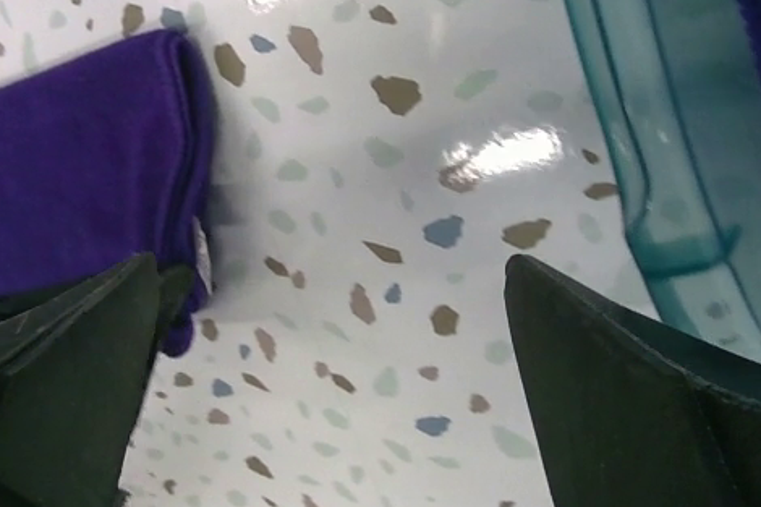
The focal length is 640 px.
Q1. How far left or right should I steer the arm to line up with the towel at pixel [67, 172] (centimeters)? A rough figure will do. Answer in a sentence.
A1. The sideways correction needed to align the end effector with the towel at pixel [67, 172] is 14 centimeters to the left.

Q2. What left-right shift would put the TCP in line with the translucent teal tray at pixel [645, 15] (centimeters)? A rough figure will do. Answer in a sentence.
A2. The TCP must translate sideways to align with the translucent teal tray at pixel [645, 15], by 5 centimeters to the right.

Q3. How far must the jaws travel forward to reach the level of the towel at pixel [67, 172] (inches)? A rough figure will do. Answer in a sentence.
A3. The towel at pixel [67, 172] lies ahead of the gripper tips, along the gripper axis, by 6 inches.

